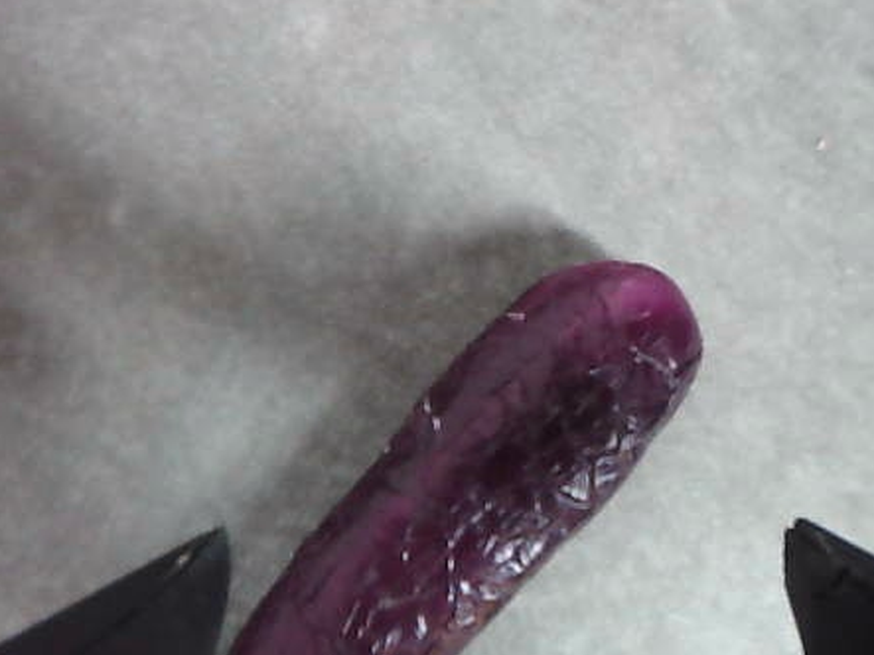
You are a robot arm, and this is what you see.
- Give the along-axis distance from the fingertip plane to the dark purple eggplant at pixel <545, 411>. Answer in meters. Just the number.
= 0.039
